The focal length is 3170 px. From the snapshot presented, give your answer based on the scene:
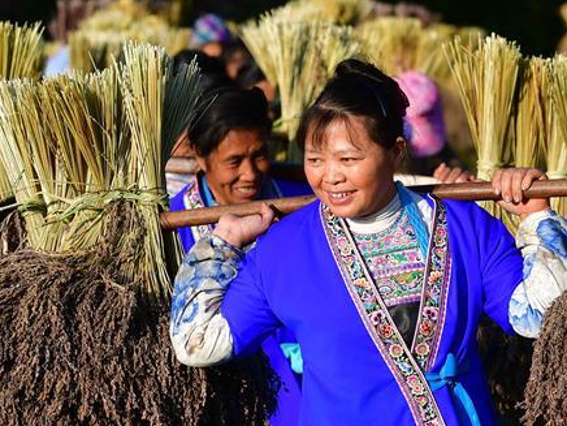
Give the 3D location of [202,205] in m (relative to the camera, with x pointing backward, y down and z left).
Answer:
(-7.21, -0.02, 0.18)

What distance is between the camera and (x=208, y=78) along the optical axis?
7.12 m

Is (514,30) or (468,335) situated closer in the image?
(468,335)

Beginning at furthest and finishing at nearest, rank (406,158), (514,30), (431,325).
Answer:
(514,30) > (406,158) > (431,325)

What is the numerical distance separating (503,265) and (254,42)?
4680 mm

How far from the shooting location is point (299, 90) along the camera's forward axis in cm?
988

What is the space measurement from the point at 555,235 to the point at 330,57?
4.30 meters

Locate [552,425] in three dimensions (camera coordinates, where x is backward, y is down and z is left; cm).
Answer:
(-539, 36, -46)

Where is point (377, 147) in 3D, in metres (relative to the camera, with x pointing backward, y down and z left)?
(-5.57, -0.11, -0.17)

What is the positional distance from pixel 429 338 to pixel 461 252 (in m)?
0.21

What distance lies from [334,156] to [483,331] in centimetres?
157

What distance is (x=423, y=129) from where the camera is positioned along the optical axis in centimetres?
956

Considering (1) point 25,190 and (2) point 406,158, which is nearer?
(1) point 25,190

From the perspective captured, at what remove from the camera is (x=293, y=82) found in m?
9.93

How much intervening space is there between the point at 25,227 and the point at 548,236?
1.36 metres

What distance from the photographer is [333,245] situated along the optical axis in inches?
220

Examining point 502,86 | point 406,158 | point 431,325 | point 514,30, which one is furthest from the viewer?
point 514,30

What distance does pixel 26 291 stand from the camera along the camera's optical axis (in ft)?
19.3

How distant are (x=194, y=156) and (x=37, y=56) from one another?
56 centimetres

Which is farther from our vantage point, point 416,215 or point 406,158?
point 406,158

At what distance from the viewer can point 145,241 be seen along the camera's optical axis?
6.15 m

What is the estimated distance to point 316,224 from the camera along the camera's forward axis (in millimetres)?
5692

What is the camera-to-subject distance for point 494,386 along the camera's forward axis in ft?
23.3
